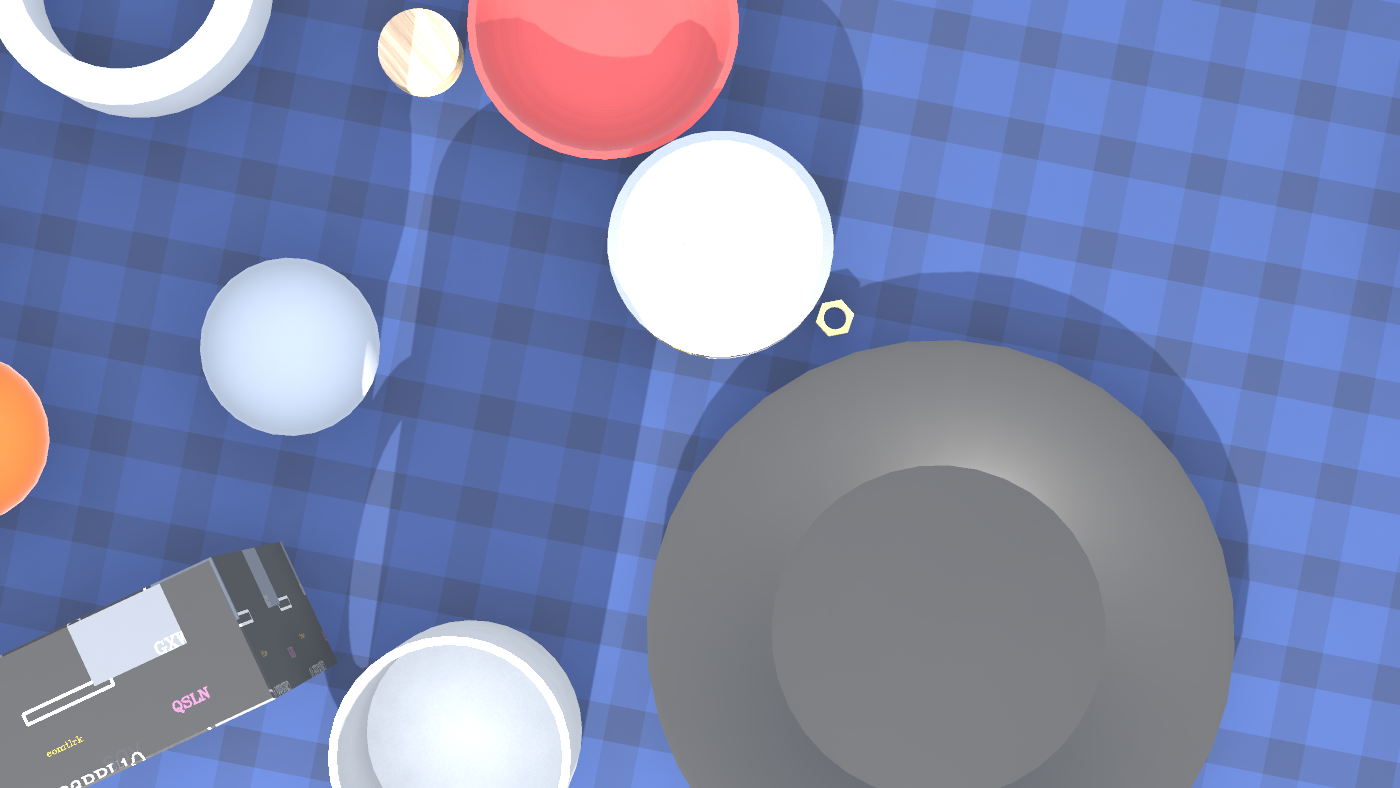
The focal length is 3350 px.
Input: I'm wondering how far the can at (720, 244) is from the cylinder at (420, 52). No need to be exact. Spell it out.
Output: Thirteen centimetres
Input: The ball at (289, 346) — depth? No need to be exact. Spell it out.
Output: One hundred twenty-two centimetres
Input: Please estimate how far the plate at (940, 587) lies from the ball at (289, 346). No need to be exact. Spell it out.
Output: Twenty-seven centimetres
